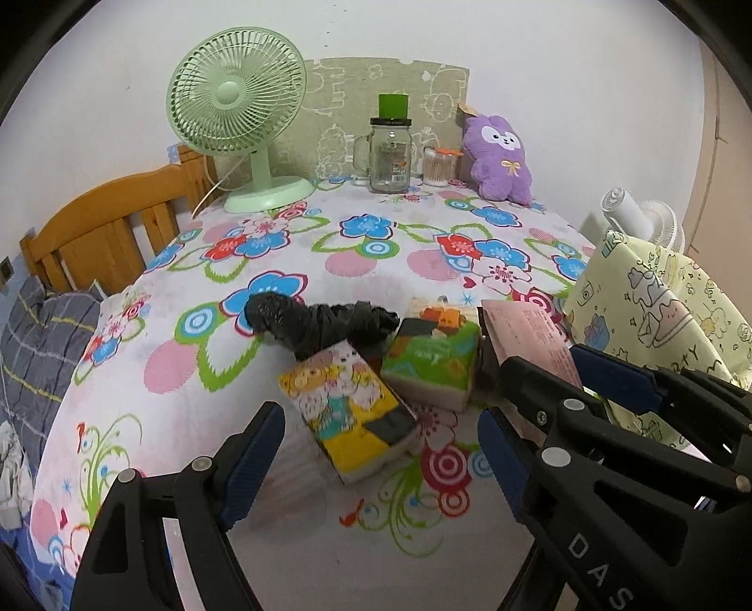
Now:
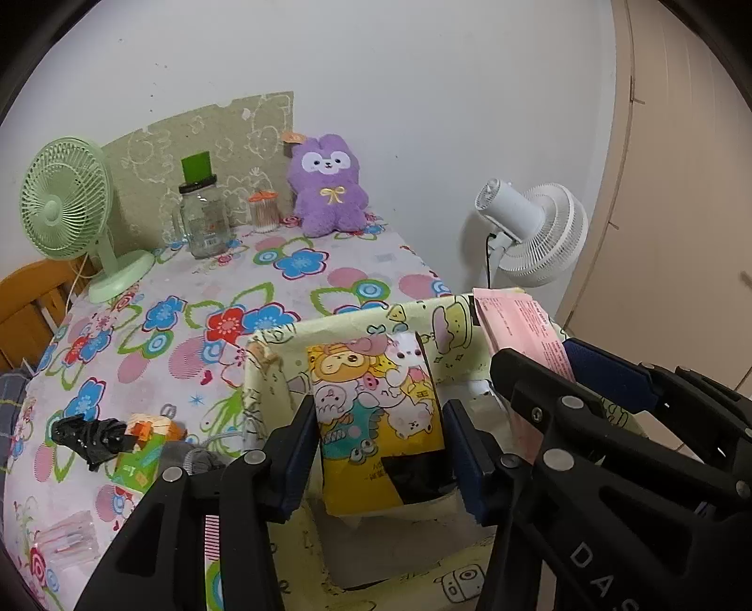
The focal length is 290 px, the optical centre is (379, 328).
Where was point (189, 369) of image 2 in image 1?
[440, 273]
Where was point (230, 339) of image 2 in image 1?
[474, 257]
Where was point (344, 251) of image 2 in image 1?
[526, 216]
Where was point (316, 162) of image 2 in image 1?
[495, 136]
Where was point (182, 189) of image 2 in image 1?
[375, 121]
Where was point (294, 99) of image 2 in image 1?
[469, 77]
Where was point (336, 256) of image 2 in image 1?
[523, 219]
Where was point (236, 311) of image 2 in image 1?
[462, 238]
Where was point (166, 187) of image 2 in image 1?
[331, 121]
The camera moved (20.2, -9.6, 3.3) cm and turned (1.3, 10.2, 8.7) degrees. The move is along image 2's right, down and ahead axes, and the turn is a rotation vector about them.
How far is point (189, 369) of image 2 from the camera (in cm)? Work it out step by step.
Match in image 1: (440, 273)
Lens distortion: too large to triangulate
Depth by eye ≈ 25.5 cm
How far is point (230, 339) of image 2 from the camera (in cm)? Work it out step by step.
Match in image 1: (474, 257)
Lens distortion: too large to triangulate
Depth by eye ≈ 29.0 cm
